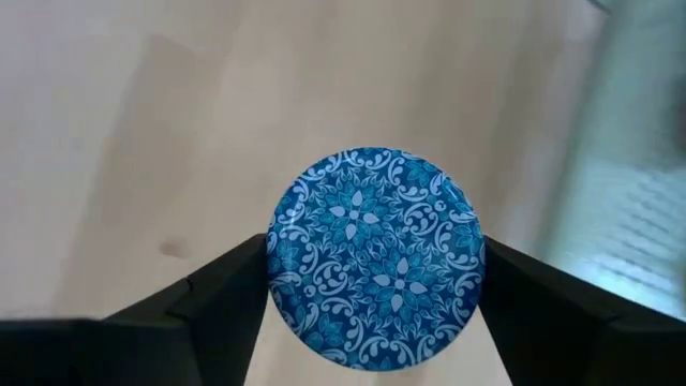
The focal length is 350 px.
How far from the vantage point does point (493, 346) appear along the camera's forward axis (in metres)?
0.327

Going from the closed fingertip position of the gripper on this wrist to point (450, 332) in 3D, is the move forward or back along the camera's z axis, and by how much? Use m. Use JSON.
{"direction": "back", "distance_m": 0.020}

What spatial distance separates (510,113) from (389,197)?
269 millimetres

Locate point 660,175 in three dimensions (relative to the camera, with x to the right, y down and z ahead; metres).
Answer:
(0.379, -0.018, 0.408)

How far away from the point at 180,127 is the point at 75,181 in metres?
0.066

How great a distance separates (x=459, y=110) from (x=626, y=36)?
239 millimetres

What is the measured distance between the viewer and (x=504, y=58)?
0.309 meters

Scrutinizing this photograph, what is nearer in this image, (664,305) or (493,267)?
(493,267)

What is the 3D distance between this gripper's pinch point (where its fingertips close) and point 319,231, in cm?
2.1

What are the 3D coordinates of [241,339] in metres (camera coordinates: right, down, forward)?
(-0.023, 0.035, 0.081)

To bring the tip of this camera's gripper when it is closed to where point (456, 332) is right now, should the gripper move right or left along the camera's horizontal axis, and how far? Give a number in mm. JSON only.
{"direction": "right", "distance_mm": 19}

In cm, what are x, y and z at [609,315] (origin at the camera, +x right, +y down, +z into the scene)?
(4.6, 2.1, 5.9)

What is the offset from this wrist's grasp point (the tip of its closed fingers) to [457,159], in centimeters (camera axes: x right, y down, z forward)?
(8.9, -4.5, 18.8)

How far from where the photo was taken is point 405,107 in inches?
10.85

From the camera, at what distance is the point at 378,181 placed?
10.0cm

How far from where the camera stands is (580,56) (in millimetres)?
346

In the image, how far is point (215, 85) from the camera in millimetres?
223

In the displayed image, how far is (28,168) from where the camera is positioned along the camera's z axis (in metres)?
0.191

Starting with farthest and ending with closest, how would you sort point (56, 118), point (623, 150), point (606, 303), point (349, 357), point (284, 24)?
point (623, 150)
point (284, 24)
point (56, 118)
point (349, 357)
point (606, 303)

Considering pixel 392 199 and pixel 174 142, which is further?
pixel 174 142

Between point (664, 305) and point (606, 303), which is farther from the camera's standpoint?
point (664, 305)

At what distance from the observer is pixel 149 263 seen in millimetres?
216

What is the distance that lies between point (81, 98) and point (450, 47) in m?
0.264

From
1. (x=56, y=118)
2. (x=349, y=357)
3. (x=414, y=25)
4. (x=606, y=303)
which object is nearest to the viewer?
(x=606, y=303)

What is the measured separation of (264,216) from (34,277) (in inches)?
5.21

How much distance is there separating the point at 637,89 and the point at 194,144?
459mm

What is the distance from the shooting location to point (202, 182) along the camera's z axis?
0.735 ft
